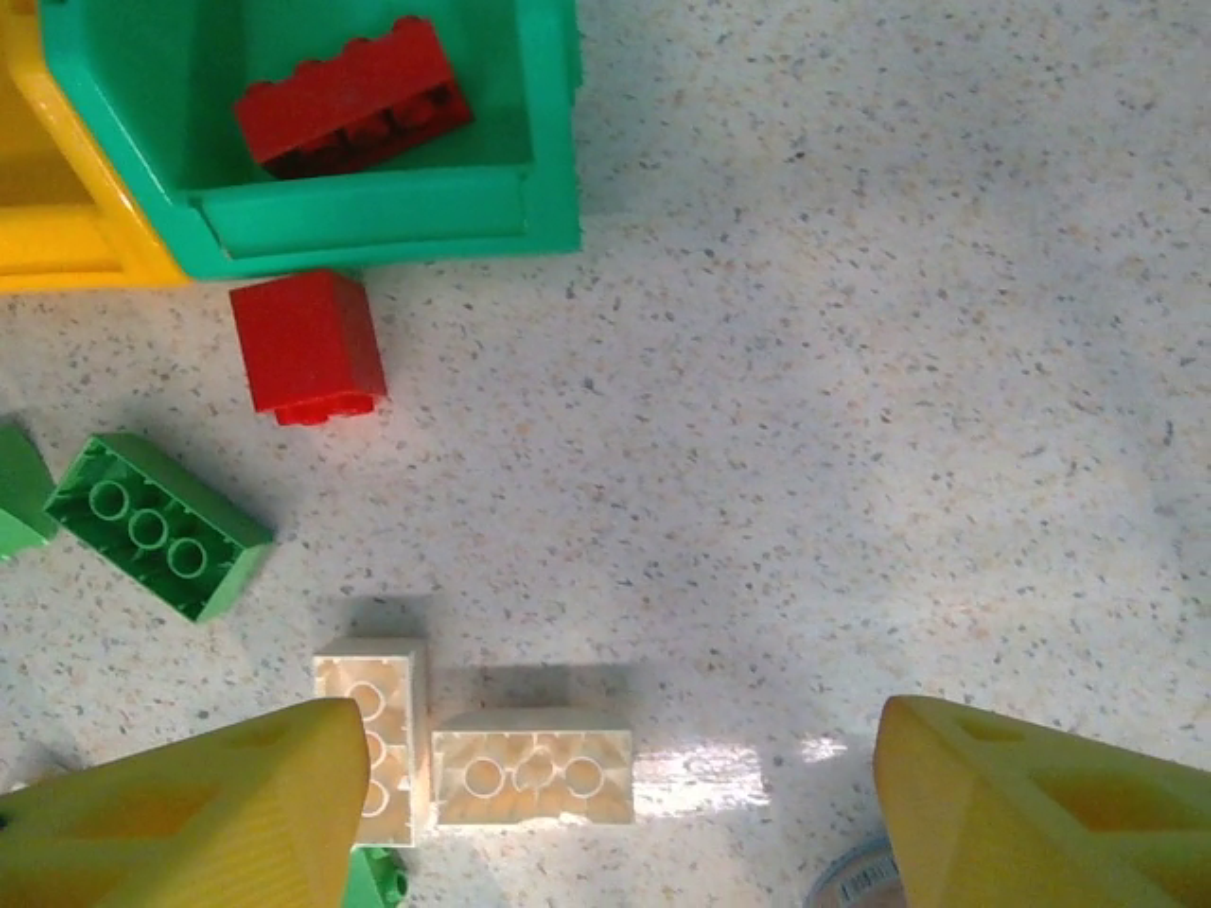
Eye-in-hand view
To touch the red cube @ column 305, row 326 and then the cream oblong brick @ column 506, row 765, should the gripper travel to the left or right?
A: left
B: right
B
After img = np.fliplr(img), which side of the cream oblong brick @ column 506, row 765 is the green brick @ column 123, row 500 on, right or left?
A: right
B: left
A
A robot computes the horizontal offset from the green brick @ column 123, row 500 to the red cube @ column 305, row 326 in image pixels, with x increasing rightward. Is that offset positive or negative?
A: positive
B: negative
A
